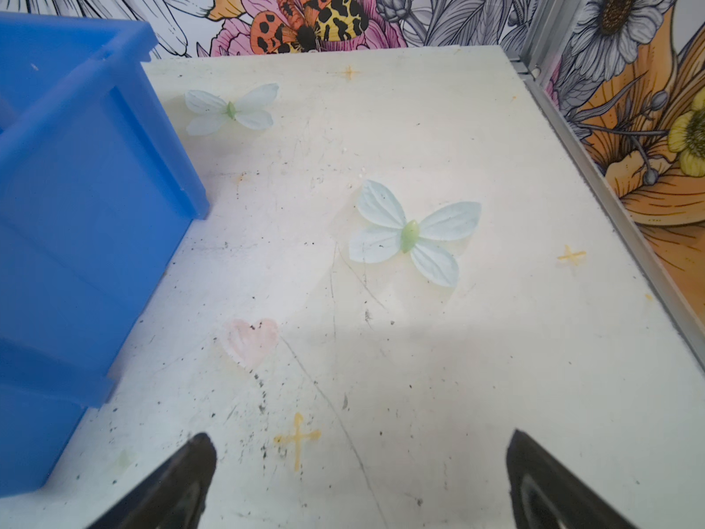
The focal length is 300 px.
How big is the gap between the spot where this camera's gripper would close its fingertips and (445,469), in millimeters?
94

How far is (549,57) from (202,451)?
545mm

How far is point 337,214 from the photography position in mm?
251

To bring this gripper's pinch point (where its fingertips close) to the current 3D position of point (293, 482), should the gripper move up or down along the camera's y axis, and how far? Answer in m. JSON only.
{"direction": "down", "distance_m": 0.055}

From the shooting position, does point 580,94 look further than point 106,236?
Yes

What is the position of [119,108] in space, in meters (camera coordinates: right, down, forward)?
(-0.128, -0.080, 0.170)

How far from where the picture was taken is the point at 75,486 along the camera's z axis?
156 mm

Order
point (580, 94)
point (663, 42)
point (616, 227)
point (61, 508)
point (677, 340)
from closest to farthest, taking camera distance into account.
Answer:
point (61, 508), point (677, 340), point (616, 227), point (663, 42), point (580, 94)

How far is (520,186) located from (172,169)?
280mm

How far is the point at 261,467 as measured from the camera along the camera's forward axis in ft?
0.518

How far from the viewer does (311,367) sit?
18.5cm

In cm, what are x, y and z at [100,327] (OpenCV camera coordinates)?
(-14.7, 3.5, 17.5)

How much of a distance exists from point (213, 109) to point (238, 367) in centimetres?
27.4

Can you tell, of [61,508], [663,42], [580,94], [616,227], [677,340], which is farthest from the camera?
[580,94]

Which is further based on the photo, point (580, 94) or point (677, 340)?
point (580, 94)

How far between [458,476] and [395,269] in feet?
0.412

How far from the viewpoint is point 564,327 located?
0.196 meters

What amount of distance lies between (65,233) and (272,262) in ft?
0.368

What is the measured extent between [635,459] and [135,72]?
1.127 feet

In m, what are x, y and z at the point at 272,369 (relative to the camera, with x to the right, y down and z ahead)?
(-0.050, 0.062, 0.186)

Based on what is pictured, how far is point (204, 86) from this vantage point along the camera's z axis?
1.176 feet

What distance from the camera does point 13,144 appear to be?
12.1 centimetres

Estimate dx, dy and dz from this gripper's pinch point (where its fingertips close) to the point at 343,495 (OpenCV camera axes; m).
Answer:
(-0.006, 0.059, 0.059)

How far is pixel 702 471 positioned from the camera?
0.495ft

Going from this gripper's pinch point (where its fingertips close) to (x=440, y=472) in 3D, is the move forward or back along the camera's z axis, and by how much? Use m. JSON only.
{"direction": "forward", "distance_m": 0.062}

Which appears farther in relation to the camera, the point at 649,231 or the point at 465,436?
the point at 649,231

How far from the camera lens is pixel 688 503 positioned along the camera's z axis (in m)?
0.144
